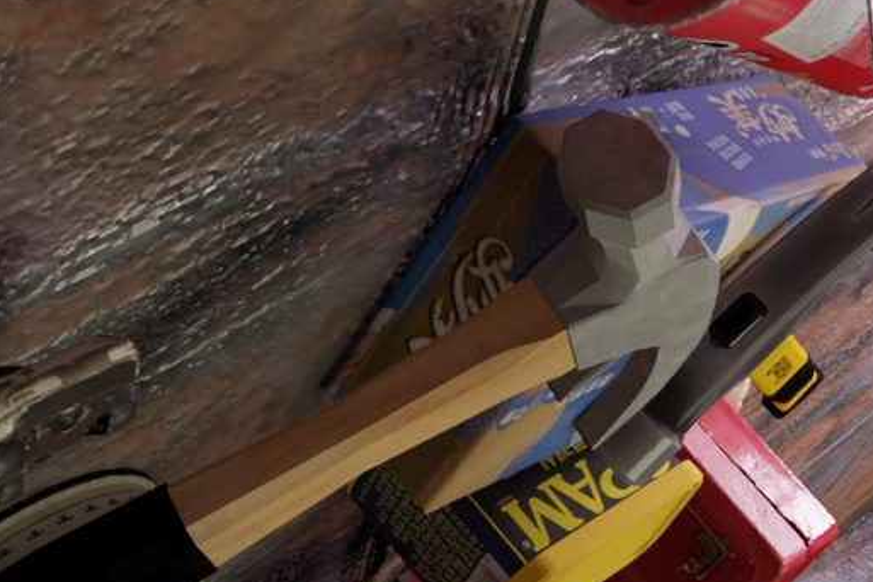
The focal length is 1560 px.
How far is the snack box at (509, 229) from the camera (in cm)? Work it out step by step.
Endpoints: (389, 465), (786, 88)
Actual size ~ 23.0 cm
Size in pixels = sqrt((786 - 389)**2 + (465 - 88)**2) = 547 px
Distance from the camera = focal length * actual size / size in pixels = 1560 * 23.0 / 547 = 65.6 cm
